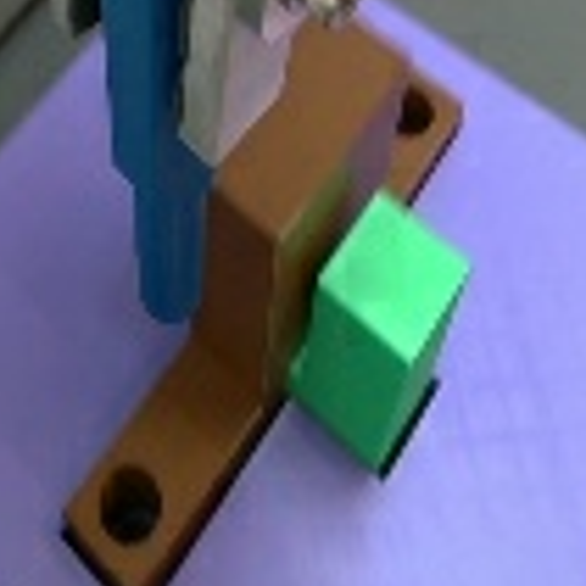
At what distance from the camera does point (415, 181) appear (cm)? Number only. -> 32.0
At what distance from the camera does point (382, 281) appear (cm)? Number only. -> 24.8
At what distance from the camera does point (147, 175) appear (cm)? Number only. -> 16.5
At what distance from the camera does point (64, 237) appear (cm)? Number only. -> 30.9
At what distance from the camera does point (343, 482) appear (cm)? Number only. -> 28.3
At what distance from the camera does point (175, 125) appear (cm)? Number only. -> 15.7
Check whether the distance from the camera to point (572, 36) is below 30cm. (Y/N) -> N
